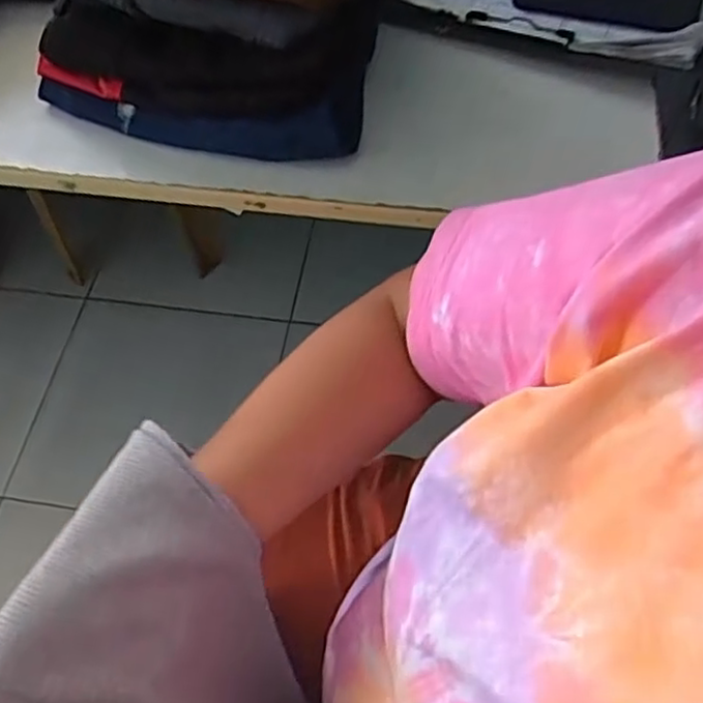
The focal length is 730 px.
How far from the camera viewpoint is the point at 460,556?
0.335 metres

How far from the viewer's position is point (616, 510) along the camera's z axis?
0.275 m

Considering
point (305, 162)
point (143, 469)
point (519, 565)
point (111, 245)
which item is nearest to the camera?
point (519, 565)

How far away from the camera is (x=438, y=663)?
0.326 meters

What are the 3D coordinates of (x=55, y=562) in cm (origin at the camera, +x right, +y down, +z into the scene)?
(-14.4, 10.2, 35.1)

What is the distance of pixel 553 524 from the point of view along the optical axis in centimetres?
30.3

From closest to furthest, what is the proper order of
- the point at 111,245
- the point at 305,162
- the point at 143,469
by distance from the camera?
the point at 143,469 < the point at 305,162 < the point at 111,245

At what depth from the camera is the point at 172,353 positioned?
4.679 ft

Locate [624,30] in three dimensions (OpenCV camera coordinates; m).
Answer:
(0.235, -0.277, 0.627)

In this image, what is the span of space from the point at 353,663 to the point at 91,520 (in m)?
0.166

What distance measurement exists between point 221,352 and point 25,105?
815mm

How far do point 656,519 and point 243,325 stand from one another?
3.812 ft

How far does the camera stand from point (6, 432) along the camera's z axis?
4.520 ft

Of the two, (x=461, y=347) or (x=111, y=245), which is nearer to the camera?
(x=461, y=347)

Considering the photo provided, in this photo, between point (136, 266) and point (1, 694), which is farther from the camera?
point (136, 266)

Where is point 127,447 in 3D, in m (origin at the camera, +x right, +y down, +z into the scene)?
(-0.123, 0.053, 0.398)

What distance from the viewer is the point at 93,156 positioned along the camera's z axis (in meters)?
0.595

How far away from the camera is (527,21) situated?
64.4 centimetres

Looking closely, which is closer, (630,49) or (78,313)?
(630,49)

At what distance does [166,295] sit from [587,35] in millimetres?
930

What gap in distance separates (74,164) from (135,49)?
106mm

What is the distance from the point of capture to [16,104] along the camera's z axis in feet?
2.086

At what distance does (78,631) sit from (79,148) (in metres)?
0.411
